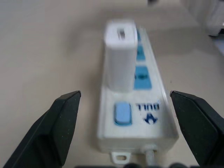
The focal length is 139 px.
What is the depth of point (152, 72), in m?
0.14
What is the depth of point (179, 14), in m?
0.31
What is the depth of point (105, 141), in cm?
10.7
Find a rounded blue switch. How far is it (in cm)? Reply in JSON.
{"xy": [122, 113], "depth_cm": 11.0}
